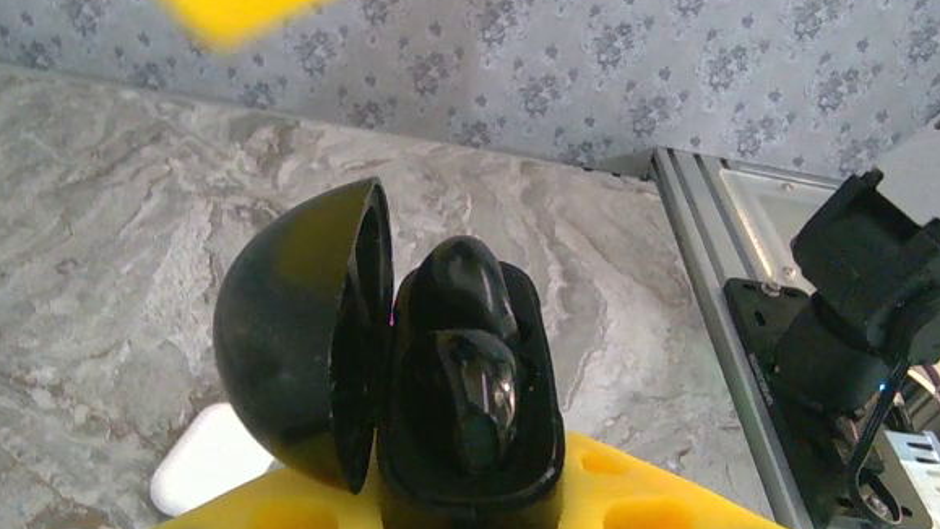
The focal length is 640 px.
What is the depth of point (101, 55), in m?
0.654
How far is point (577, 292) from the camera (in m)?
0.471
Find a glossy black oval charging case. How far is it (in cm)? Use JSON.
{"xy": [323, 380], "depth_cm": 5.9}
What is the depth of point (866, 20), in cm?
59.0
